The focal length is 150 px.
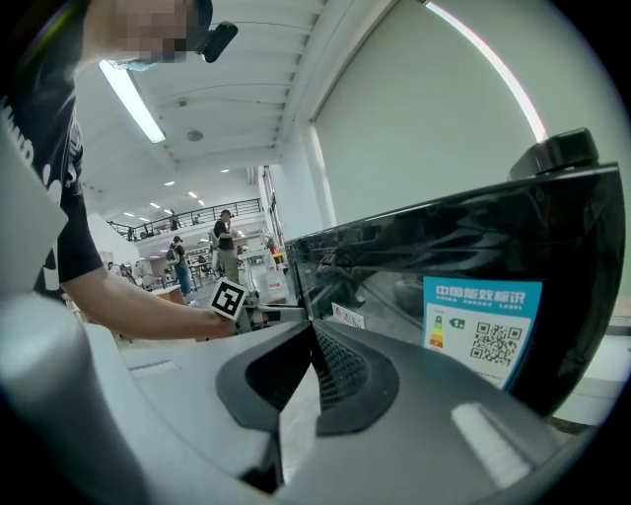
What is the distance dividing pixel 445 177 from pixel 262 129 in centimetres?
247.2

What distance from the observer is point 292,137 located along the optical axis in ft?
6.071

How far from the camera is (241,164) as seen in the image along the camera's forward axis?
228.2cm

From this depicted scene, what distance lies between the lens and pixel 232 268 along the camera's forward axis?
2.815 meters

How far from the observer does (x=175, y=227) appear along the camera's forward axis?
4157mm

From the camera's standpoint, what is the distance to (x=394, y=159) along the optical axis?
86.5 cm

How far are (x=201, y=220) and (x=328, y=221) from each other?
4928 mm

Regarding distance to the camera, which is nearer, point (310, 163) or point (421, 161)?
point (421, 161)

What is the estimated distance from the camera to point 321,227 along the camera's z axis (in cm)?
167.2

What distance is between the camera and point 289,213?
2.743 meters

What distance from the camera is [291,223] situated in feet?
9.130

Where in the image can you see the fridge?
(445, 265)

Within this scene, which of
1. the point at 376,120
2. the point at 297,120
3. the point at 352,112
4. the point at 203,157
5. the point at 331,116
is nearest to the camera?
the point at 376,120

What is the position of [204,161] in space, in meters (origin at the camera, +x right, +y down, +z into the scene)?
(-1.886, -1.530, 2.039)

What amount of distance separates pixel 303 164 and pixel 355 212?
3.144 ft

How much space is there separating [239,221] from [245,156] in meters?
2.935

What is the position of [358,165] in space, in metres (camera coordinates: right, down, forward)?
(0.402, -0.742, 1.189)
